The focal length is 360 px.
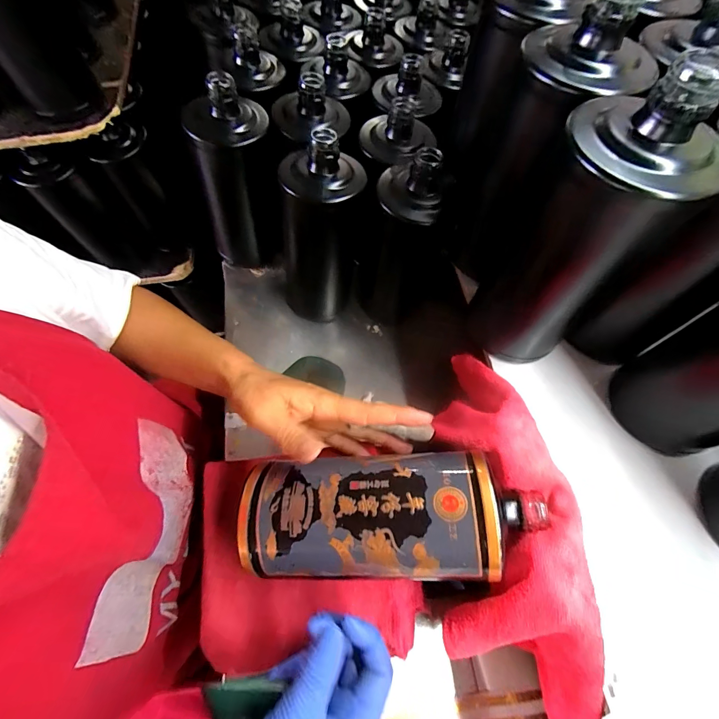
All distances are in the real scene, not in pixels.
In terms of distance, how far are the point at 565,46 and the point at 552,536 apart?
0.962 ft

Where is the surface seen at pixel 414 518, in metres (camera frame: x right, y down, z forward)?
(0.033, 0.095, 0.216)

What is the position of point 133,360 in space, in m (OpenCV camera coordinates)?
(-0.202, 0.002, 0.325)

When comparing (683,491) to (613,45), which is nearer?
(613,45)

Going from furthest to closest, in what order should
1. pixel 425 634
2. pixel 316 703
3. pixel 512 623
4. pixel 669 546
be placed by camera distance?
pixel 425 634 → pixel 669 546 → pixel 512 623 → pixel 316 703

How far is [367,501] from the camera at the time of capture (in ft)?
0.741

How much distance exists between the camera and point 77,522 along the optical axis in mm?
176

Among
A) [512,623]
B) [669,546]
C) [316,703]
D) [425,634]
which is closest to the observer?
[316,703]

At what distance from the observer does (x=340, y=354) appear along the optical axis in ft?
1.432

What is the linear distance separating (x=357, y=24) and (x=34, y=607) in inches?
24.65

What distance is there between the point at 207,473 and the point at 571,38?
395 millimetres

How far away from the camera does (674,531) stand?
0.259m

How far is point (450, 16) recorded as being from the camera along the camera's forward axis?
47.2cm

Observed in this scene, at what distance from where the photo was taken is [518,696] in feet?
0.990

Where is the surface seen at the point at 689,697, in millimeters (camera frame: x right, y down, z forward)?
(192, 198, 212)

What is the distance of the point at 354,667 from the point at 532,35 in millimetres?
422

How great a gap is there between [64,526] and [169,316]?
210mm

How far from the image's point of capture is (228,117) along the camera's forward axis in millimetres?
333

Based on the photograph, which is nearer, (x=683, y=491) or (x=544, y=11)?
(x=544, y=11)

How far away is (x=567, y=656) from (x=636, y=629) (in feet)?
0.184

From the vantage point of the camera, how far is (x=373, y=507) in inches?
8.79

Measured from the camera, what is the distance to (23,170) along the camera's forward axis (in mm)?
422

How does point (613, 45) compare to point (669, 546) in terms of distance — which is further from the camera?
point (669, 546)
